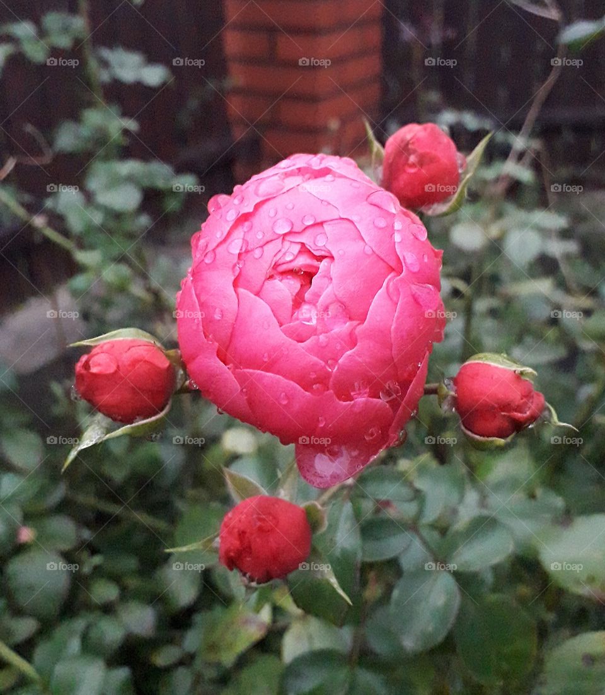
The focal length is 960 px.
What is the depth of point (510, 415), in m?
0.211
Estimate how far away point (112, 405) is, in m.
0.212
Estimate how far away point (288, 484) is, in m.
0.241
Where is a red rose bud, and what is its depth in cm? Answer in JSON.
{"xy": [126, 379], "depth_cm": 21.1}
